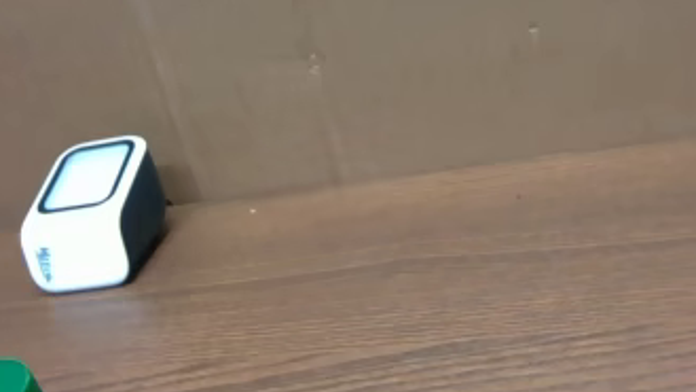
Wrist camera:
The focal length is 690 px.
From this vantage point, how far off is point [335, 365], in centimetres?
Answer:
41.2
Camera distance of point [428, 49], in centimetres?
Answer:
59.1
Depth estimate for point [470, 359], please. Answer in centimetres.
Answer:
38.8
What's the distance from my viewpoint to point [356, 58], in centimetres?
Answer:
60.8
